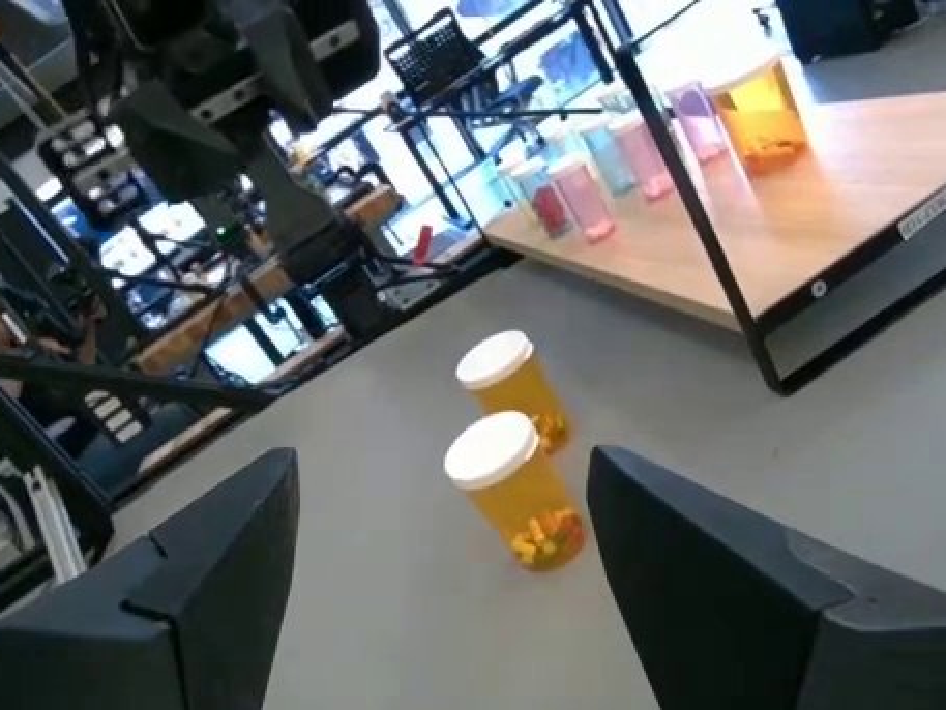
If each object's y is its pixel distance from the top edge of the image, which is farther from zero, the white cap at 493,448 or the pink bottle at 572,174? Answer: The white cap.
Suppose a laser rangefinder on the camera measures both. Which reflection returns later, the pink bottle at 572,174 or the white cap at 493,448? Answer: The pink bottle.
